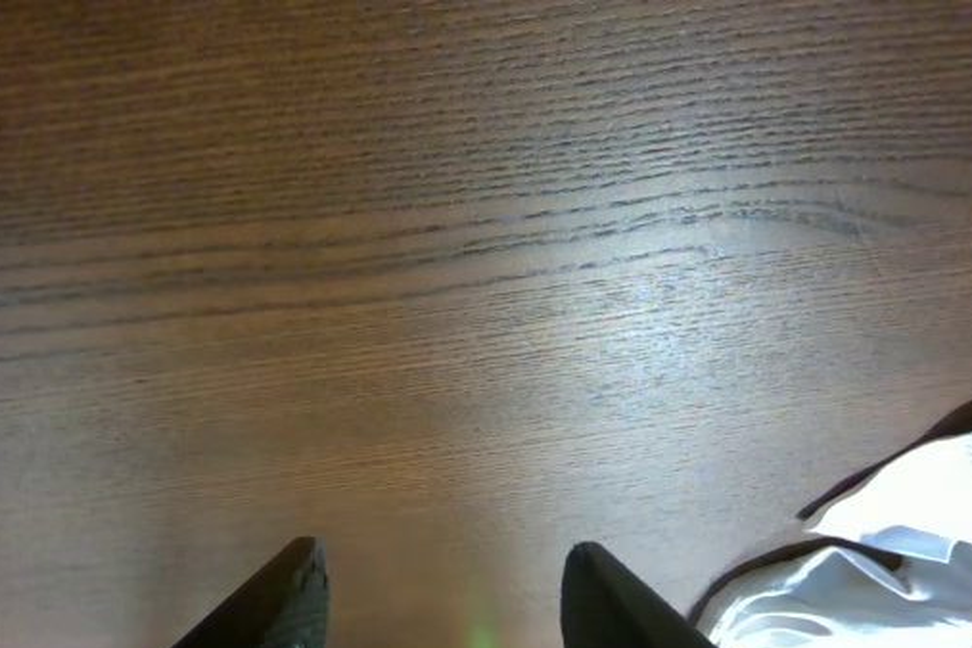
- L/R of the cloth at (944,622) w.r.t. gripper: right
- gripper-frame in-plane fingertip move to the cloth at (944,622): right: 236 mm, then down: 170 mm
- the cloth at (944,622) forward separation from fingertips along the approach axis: 140 mm
